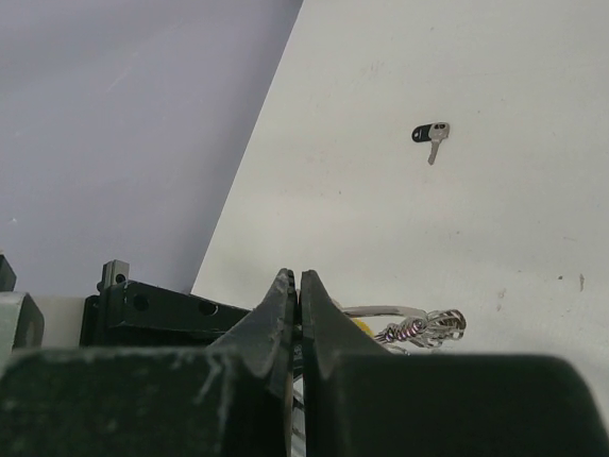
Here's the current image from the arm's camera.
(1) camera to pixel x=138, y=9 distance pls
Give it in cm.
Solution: I'd estimate 69.8 centimetres.
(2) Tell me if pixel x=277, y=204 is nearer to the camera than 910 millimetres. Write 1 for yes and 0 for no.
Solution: 1
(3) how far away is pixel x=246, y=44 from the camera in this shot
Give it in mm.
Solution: Close to 837 millimetres.
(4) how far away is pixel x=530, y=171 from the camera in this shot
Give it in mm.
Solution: 414 millimetres or so.
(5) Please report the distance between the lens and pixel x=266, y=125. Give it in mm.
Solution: Approximately 791 millimetres.
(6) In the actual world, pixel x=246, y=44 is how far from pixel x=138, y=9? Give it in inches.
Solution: Around 8.4 inches, point to point.
